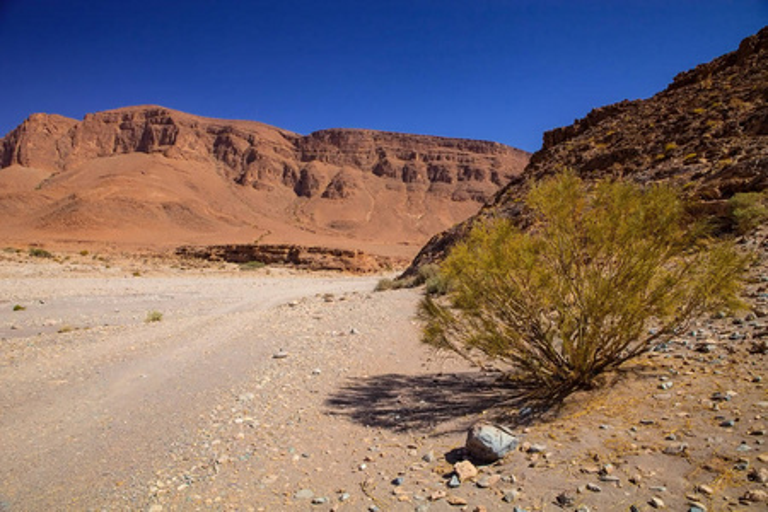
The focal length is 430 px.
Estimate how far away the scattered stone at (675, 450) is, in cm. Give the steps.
Endpoints: (664, 446), (687, 450)
Physical size ≈ 18.2 cm
Apparent size = √((687 - 664)² + (450 - 446)²) = 23 px
Depth = focal length × physical size / apparent size = 430 × 18.2 / 23 = 340.3 cm
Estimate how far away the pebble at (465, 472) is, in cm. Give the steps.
Endpoints: (454, 470), (478, 470)
Physical size ≈ 20.1 cm
Apparent size = 478 - 454 = 24 px
Depth = focal length × physical size / apparent size = 430 × 20.1 / 24 = 360.1 cm
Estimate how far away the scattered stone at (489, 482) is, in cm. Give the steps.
Endpoints: (476, 482), (500, 479)
Physical size ≈ 19.7 cm
Apparent size = √((500 - 476)² + (482 - 479)²) = 24 px
Depth = focal length × physical size / apparent size = 430 × 19.7 / 24 = 353.0 cm
